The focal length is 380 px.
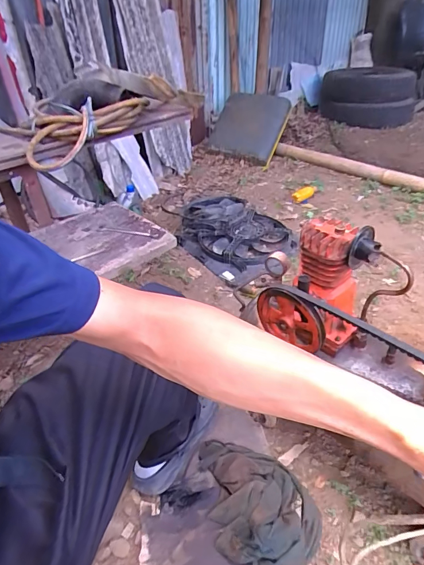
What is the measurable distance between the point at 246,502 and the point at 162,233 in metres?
0.633

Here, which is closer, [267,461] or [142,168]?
[267,461]

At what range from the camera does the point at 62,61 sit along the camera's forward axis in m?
1.593

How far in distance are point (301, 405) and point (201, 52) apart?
226.9 centimetres

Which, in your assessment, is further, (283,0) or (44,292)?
(283,0)

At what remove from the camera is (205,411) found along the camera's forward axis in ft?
3.147

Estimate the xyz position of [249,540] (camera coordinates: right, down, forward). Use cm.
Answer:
(7.1, 49.0, 72.8)

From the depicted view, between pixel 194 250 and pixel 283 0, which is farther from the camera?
pixel 283 0

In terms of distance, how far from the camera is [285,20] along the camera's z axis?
7.364 ft

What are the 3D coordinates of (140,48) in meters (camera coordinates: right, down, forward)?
(-0.321, -1.056, 1.717)

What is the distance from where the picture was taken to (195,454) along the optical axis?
93.1cm

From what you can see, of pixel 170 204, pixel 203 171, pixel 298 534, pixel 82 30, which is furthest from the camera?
pixel 203 171

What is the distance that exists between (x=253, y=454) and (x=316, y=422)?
2.207 ft

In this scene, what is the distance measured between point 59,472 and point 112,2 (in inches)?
73.35

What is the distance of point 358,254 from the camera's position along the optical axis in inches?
25.92

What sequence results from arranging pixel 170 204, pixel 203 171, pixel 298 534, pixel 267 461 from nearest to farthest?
pixel 298 534, pixel 267 461, pixel 170 204, pixel 203 171

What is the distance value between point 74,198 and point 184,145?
0.757m

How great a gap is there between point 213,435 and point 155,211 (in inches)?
50.75

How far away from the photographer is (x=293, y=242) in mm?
1620

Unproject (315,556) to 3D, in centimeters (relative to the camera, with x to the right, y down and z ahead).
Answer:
(20.3, 53.8, 75.2)

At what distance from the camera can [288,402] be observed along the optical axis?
0.956 ft

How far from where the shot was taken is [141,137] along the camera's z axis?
1.945 meters

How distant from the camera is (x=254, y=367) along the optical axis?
0.296 m
